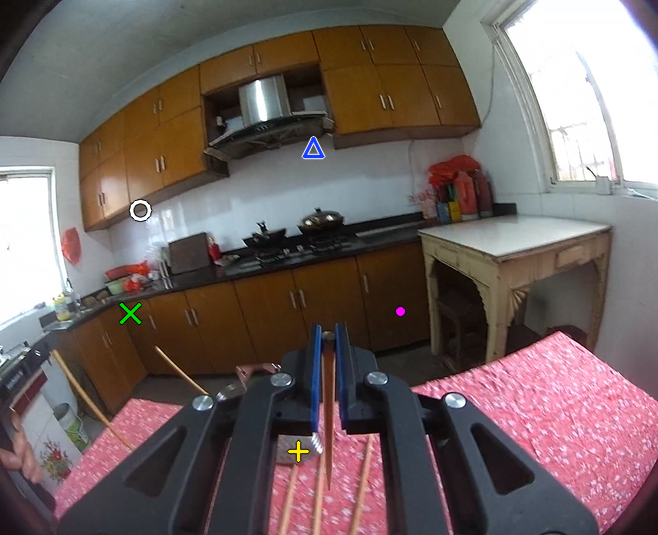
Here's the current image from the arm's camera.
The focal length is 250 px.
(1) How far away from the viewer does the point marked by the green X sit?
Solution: 1.53 m
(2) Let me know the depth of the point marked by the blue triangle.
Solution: 1.84 m
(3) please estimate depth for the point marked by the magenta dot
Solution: 1.52 m
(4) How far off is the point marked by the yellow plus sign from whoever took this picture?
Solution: 0.33 m
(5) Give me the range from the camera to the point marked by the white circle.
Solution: 1.88 m
